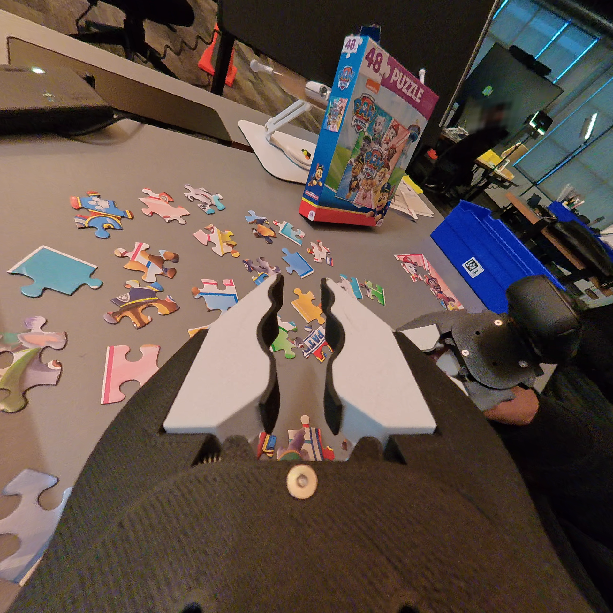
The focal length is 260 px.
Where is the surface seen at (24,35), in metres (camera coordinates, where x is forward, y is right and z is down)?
(0.325, -0.356, -0.342)

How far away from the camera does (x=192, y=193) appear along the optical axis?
12.58 inches

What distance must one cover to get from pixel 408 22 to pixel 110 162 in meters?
0.444

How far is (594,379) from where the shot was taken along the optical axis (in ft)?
5.277

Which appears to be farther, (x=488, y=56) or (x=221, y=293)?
(x=488, y=56)

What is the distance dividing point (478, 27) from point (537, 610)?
0.710 metres

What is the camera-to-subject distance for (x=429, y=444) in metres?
0.060

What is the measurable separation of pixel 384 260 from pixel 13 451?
1.572 ft

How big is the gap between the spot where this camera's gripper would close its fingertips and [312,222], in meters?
0.297

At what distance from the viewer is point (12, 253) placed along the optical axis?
0.190m

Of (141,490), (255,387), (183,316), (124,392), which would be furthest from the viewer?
(183,316)

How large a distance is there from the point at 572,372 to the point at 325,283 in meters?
2.301

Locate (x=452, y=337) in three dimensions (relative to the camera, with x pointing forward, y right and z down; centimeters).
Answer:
(24.8, 14.1, 3.0)

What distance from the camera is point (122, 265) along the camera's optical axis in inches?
8.89

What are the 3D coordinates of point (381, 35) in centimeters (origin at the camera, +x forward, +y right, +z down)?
(35.5, 10.3, -37.4)

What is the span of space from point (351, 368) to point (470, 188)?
5.783 meters

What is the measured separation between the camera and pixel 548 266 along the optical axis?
111.28 inches

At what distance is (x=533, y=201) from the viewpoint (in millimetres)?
1761

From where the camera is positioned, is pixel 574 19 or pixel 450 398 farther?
pixel 574 19

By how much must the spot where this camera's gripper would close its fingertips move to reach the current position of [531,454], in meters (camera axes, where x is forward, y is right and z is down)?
(0.131, 0.248, 0.178)

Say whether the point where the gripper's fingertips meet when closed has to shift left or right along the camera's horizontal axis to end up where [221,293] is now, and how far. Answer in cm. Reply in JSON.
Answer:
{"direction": "left", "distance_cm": 8.6}

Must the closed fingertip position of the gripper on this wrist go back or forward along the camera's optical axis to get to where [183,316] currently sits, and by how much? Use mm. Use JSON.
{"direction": "forward", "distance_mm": 76}

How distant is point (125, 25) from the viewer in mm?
1435

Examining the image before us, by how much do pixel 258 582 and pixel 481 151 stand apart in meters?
2.998

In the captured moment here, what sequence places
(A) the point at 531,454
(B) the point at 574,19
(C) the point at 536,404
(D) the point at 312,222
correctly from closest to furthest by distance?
(C) the point at 536,404 < (A) the point at 531,454 < (D) the point at 312,222 < (B) the point at 574,19

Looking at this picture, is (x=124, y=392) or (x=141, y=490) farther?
(x=124, y=392)

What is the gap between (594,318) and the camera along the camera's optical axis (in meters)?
1.859
